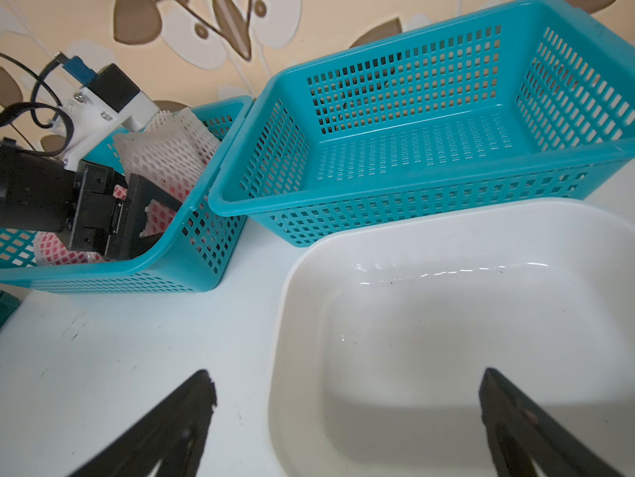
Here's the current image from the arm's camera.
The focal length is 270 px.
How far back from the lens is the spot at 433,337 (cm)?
21.2 centimeters
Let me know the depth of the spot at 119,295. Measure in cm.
38.3 centimeters
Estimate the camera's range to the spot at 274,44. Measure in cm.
37.1 centimeters
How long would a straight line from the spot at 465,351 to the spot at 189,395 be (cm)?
19.3 centimeters
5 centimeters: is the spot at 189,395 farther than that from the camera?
Yes
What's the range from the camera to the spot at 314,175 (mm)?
393 millimeters
